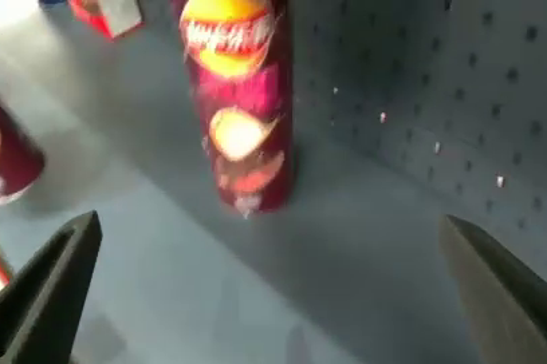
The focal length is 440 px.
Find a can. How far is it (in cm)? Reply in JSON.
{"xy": [235, 31], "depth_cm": 22.8}
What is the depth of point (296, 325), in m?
0.314
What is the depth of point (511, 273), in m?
0.094
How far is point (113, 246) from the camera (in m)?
0.370
